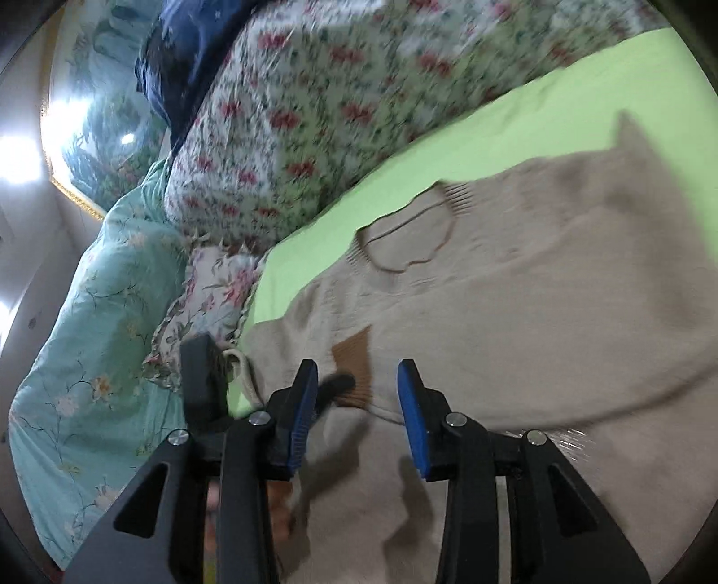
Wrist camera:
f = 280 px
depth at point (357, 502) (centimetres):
18.6
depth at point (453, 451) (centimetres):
6.7
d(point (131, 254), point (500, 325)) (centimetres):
78.6
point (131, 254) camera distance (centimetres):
54.1
